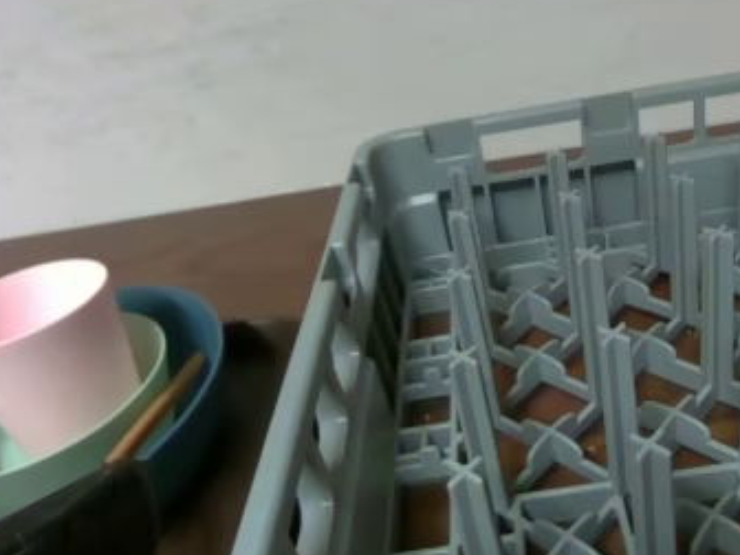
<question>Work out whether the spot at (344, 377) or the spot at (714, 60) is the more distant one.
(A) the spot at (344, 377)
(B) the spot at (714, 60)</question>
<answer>B</answer>
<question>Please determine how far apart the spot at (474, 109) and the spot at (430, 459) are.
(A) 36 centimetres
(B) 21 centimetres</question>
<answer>A</answer>
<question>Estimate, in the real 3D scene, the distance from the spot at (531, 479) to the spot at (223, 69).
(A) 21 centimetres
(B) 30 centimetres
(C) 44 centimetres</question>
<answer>C</answer>
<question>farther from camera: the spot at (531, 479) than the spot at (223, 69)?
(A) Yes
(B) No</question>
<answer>B</answer>
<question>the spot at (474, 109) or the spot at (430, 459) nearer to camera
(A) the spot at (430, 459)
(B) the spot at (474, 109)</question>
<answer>A</answer>
